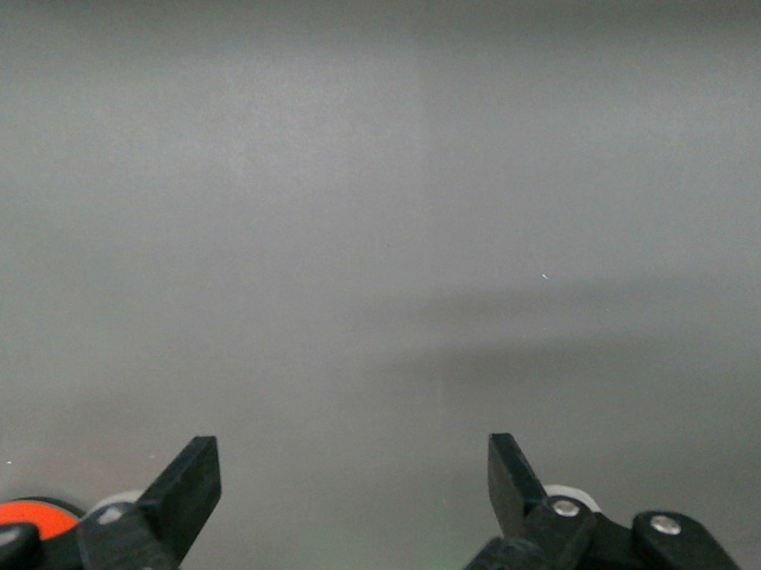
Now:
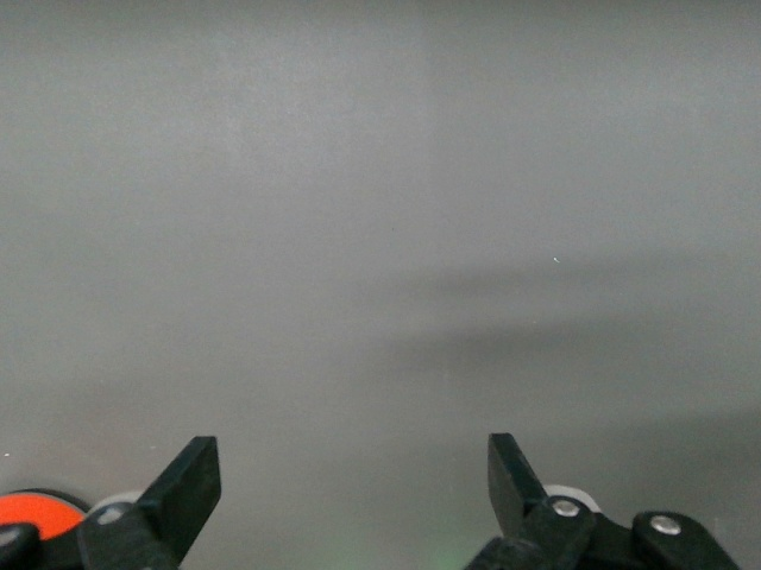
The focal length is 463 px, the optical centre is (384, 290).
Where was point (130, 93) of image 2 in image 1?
[141, 115]
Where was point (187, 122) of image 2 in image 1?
[194, 143]
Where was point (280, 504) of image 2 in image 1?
[275, 514]
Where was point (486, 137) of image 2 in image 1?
[478, 159]
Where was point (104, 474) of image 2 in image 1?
[103, 483]
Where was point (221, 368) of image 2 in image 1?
[221, 379]
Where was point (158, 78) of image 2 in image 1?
[168, 102]
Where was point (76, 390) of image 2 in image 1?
[79, 398]
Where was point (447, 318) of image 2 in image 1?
[440, 332]
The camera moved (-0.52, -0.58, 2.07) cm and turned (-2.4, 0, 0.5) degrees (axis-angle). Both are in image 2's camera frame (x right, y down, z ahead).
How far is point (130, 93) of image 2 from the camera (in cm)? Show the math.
In image 1: (141, 115)
Lens distortion: small
Corrected for the turn = (141, 115) rotated by (2.4, 0, -0.5) degrees = (135, 95)
Disparity in x = 135 − 130 = 5 px, too small to triangulate
Estimated depth ≈ 47.8 cm
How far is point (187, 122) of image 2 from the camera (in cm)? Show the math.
In image 1: (194, 143)
Lens distortion: small
Corrected for the turn = (194, 143) rotated by (2.4, 0, -0.5) degrees = (190, 123)
Disparity in x = 190 − 187 = 3 px, too small to triangulate
Estimated depth ≈ 48.6 cm
